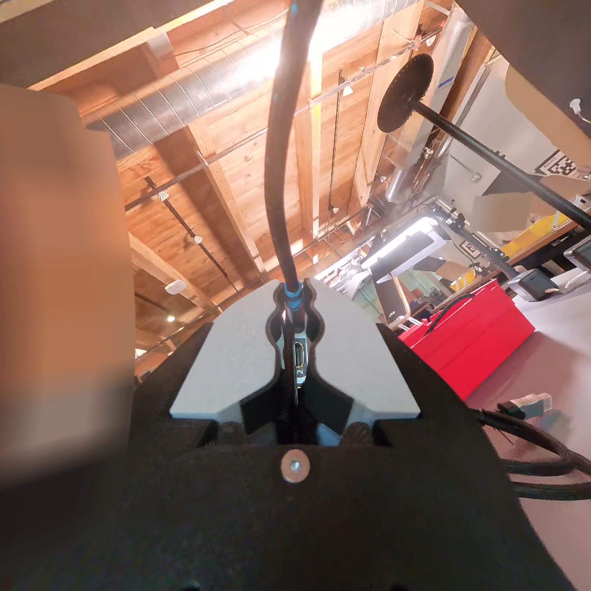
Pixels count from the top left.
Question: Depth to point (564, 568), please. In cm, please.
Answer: 12.9 centimetres

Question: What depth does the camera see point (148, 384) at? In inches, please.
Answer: 2.8 inches

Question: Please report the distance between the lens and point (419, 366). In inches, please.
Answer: 3.0 inches

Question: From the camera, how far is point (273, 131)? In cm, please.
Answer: 7.0 centimetres

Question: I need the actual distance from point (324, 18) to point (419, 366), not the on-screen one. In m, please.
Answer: 2.454 metres

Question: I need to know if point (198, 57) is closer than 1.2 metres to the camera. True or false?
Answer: false

